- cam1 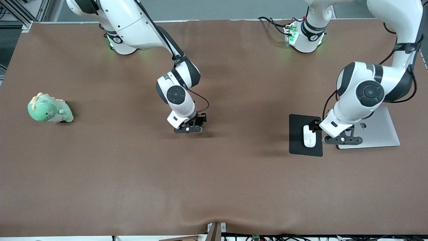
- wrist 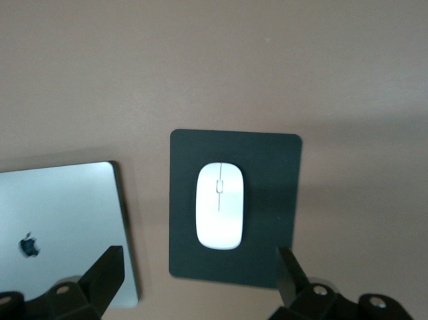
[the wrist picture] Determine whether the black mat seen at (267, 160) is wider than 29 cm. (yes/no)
no

